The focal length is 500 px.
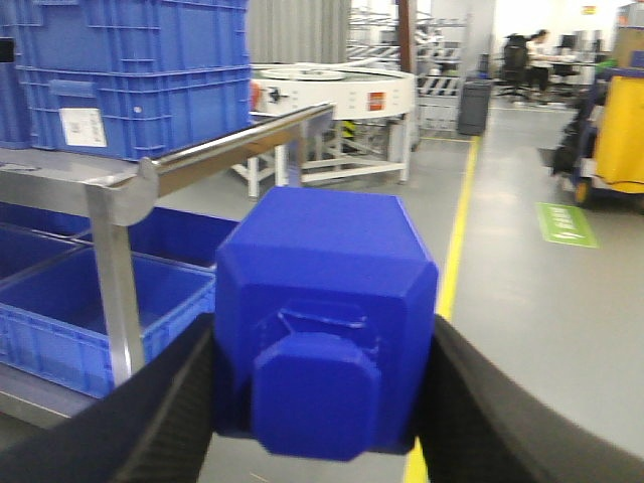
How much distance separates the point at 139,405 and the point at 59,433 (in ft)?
0.038

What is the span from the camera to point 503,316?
217.7 centimetres

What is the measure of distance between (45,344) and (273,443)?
115.5 cm

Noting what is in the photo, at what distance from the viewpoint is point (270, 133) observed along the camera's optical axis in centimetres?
111.6

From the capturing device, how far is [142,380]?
0.294ft

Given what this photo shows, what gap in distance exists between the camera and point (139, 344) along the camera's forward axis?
2.903ft

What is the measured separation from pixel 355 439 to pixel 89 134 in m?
1.032

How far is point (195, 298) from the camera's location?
1127 millimetres

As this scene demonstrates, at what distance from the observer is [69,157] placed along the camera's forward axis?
0.966 m

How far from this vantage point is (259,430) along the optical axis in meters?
0.100

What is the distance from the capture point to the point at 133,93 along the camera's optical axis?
0.932 m

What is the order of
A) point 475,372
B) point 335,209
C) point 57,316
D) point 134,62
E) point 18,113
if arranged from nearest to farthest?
point 475,372 < point 335,209 < point 134,62 < point 18,113 < point 57,316

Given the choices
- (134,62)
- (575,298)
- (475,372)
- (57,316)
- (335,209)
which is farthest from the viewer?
(575,298)

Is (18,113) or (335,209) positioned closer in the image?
(335,209)

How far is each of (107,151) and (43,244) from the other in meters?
0.601

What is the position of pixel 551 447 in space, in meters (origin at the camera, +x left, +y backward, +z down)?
(-0.031, -0.068, 0.030)

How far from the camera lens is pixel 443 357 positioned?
3.90 inches

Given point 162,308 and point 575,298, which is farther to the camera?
point 575,298

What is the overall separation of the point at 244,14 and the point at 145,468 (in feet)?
3.909

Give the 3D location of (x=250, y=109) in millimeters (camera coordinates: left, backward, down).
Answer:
(173, -1180, -277)

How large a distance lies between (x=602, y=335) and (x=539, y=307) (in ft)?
0.882

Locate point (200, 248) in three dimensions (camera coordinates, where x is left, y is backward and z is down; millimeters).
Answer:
(381, -1552, 68)

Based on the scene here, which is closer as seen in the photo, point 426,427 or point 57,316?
point 426,427
